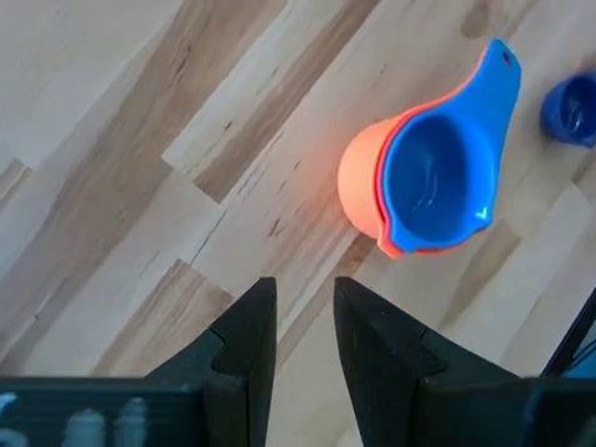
Q: Please report the distance between the lens and point <25, 415>.
A: 3.4 cm
Q: Please report the distance between the lens and point <276, 419>.
A: 27.1 cm
Q: Please report the distance between the lens and point <73, 45>.
A: 20.5 cm
Q: Please report the distance between the lens and point <175, 298>.
A: 23.8 cm
Q: Please report the distance between the lens and point <440, 242>.
A: 23.1 cm
